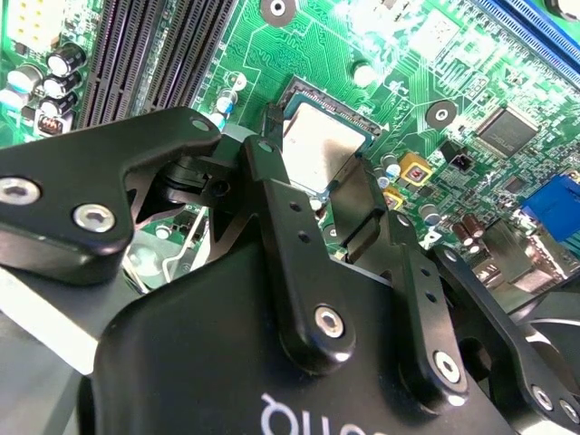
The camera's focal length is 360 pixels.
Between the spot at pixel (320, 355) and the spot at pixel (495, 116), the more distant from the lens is the spot at pixel (495, 116).
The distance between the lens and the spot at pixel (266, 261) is 0.08m.
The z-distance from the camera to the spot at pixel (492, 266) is 0.19m.
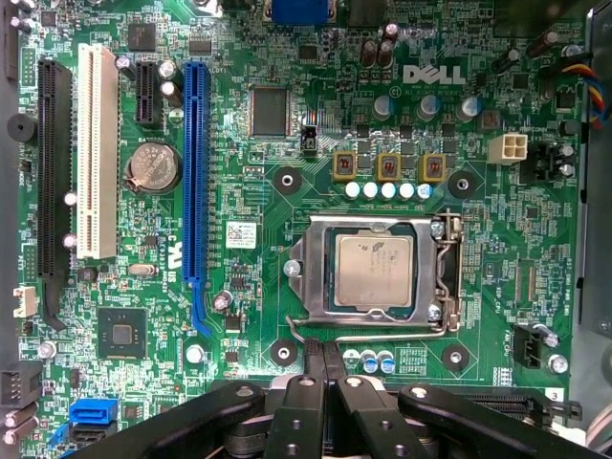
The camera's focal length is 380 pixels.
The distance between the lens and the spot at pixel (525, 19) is 0.15m.
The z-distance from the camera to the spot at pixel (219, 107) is 0.16m.
